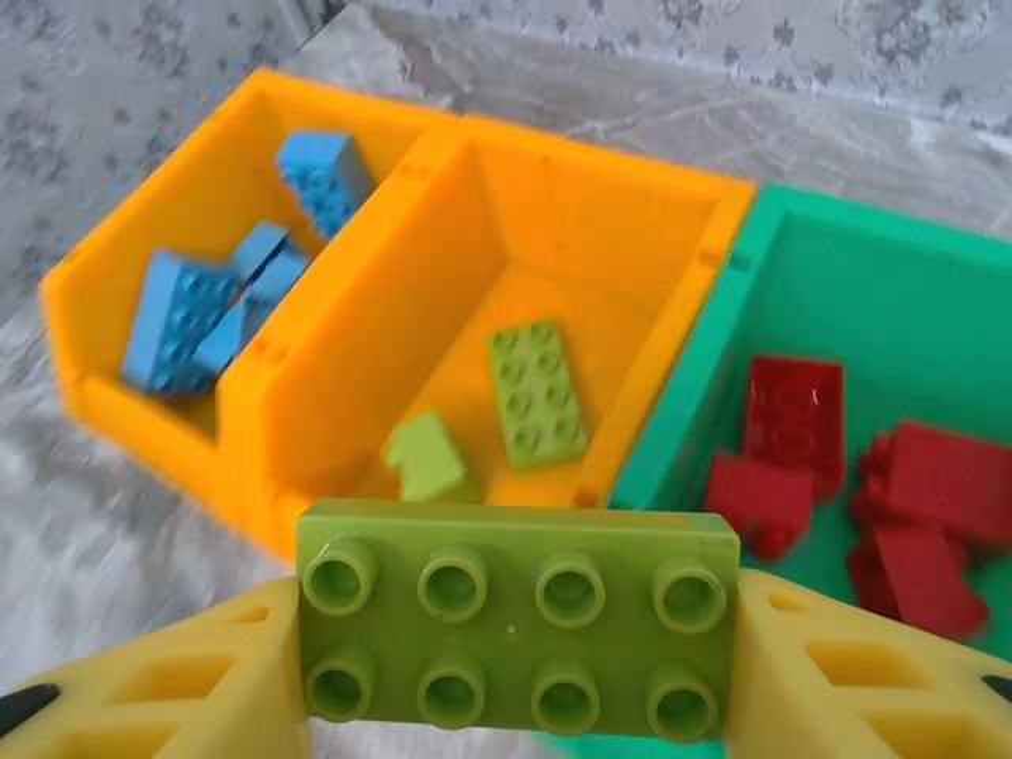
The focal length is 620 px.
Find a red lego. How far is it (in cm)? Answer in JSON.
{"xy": [796, 394], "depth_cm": 21.8}
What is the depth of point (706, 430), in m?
0.206
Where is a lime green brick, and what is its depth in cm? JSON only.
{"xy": [422, 454], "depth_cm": 22.5}
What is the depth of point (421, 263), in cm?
24.3
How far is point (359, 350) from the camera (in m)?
0.230
